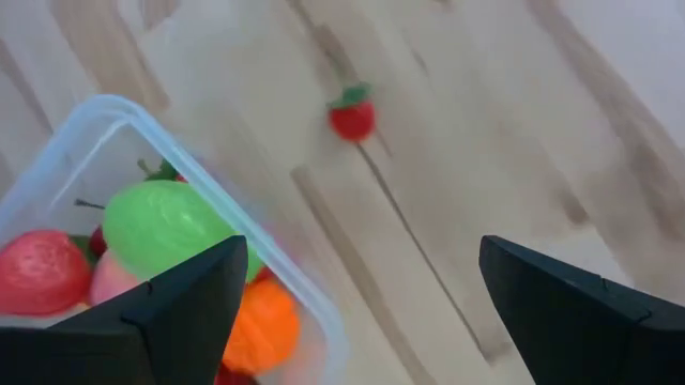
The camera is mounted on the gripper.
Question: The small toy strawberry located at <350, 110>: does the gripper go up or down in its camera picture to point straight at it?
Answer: In my own camera frame, to point at the small toy strawberry located at <350, 110> I have to go up.

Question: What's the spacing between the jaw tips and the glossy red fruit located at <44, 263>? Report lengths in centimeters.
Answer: The glossy red fruit located at <44, 263> is located 17.2 cm from the end effector's fingertips.

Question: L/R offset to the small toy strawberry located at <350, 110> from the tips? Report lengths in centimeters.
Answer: Lining my fingers up with the small toy strawberry located at <350, 110> takes a sideways move of 0.6 cm left.

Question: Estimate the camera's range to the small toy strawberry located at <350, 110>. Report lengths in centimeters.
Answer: The small toy strawberry located at <350, 110> lies at roughly 18.9 cm from the camera.

